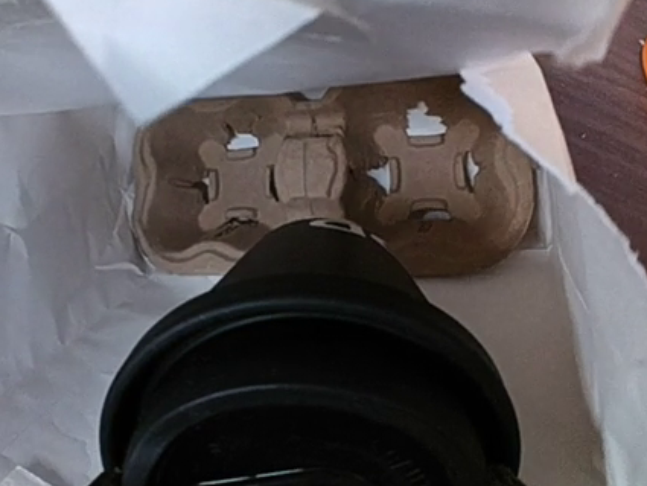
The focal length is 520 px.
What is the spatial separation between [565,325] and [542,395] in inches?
1.85

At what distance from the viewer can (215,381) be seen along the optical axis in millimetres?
79

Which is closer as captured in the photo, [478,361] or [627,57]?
[478,361]

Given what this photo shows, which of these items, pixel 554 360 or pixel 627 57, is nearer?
pixel 554 360

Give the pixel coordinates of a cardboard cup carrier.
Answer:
(335,174)

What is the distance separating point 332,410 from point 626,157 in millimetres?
356

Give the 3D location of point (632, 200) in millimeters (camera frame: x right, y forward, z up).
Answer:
(223, 327, 29)

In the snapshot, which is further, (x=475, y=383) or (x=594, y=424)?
(x=594, y=424)

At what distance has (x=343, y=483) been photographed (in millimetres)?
80

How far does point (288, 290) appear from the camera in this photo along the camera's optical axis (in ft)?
0.295

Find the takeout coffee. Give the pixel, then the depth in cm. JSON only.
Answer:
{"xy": [312, 441], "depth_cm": 8.1}

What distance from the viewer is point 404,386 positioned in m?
0.083

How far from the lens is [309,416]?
81mm

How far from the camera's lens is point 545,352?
297 mm

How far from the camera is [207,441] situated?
0.081 meters

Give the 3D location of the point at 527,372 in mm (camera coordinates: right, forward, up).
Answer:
(125, 293, -79)

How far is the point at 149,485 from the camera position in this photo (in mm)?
80

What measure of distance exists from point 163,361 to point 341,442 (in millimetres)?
36

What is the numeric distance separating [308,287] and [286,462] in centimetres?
3.1
